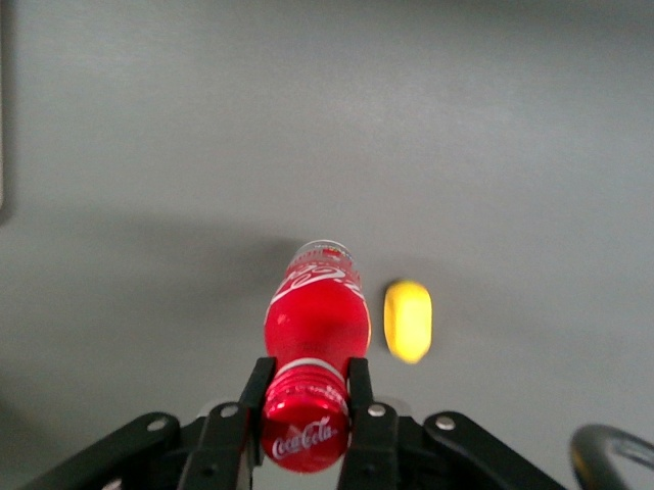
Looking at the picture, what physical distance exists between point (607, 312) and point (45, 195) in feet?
1.973

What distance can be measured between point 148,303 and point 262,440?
1.148 feet

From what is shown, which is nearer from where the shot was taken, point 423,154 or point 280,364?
point 280,364

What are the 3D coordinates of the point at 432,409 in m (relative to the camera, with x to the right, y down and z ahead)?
(0.115, 0.189, 0.450)

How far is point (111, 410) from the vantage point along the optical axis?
44.9 cm

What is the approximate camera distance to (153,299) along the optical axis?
418 millimetres

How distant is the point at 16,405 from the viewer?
0.447 meters

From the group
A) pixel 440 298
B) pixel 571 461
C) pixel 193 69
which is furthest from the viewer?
pixel 571 461

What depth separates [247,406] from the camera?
0.374ft

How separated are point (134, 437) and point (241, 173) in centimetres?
31.7

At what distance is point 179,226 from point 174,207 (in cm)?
1.9

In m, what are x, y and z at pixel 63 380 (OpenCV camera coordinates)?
(-0.302, 0.153, 0.440)

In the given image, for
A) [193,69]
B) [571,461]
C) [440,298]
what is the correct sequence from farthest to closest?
1. [571,461]
2. [440,298]
3. [193,69]

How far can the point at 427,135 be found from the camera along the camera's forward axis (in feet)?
1.250

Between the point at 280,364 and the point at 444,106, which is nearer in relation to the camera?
the point at 280,364

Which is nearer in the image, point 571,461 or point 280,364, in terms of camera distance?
point 280,364

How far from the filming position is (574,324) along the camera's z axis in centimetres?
42.6

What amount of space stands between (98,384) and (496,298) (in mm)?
451

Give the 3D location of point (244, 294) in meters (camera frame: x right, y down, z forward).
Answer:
(-0.092, 0.052, 0.417)

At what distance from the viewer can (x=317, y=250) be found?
249 mm

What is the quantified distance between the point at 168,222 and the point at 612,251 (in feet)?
1.514

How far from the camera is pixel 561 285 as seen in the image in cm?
41.6

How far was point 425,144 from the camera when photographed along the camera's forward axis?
1.257 feet
